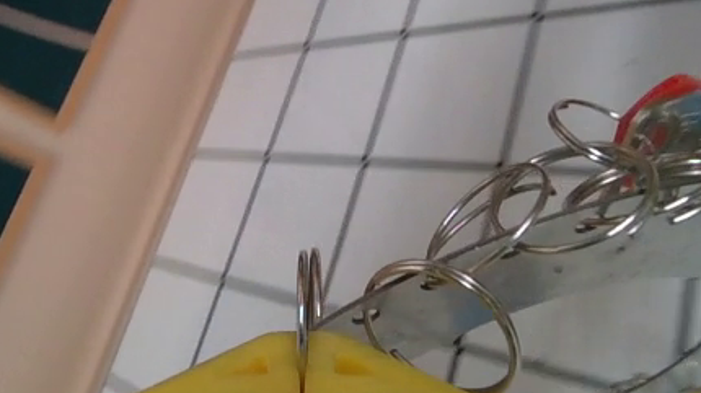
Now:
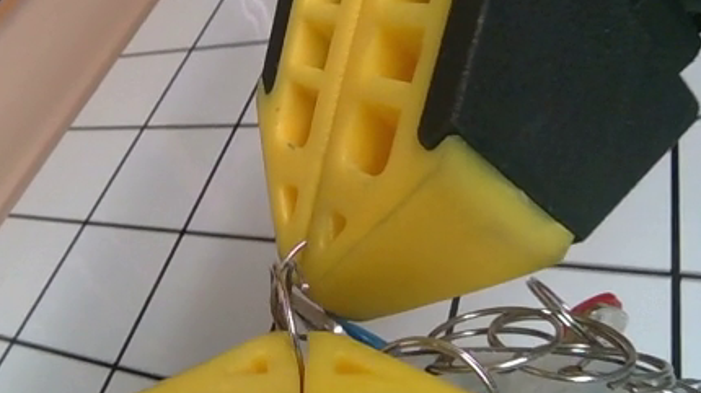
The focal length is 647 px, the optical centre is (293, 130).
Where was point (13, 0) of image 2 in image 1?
out of view
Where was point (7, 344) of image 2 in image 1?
[260, 157]
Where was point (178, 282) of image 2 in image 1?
[407, 77]
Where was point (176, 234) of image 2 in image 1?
[396, 35]
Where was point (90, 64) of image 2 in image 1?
out of view
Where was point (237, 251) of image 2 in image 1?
[461, 38]
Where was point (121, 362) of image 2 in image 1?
[367, 154]
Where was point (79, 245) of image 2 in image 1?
[304, 64]
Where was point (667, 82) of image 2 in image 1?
moved
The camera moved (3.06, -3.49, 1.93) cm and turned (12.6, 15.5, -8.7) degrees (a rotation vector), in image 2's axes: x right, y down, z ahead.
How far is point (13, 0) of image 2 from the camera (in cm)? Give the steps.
Same point in image 1: out of view, so can't triangulate
Estimated depth ≈ 61.5 cm
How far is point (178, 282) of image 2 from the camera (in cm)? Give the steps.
Same point in image 1: (407, 77)
Lens distortion: small
Corrected for the turn = (407, 77) rotated by (-12.6, -15.5, 8.7) degrees = (227, 225)
Disparity in y = 225 - 282 = -57 px
Pixels from centre = 225 - 130 = 95 px
Depth = (focal length × move down - pixels from centre × move ahead) / disparity = (647 × (-3.49) - 95 × 1.93) / (-57) = (-2258.03 - 183.35) / (-57) = -2441.38 / (-57) = 42.8 cm
